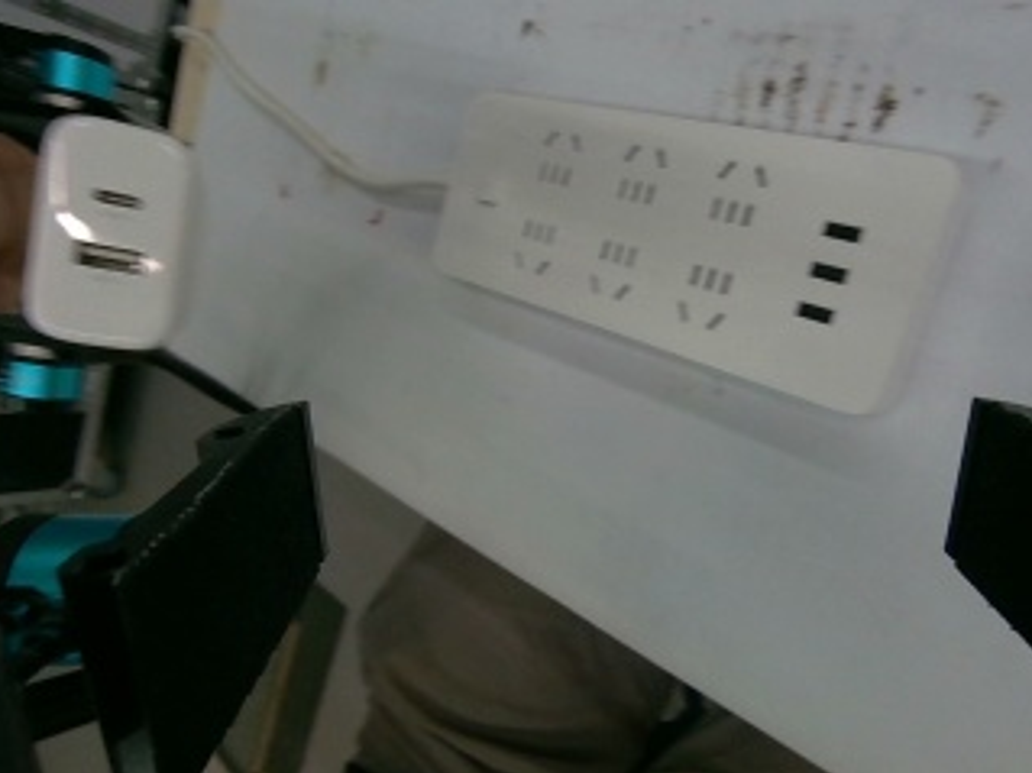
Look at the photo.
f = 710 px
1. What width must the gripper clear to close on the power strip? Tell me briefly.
Close to 0.083 metres.
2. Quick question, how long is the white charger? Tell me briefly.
around 0.047 metres
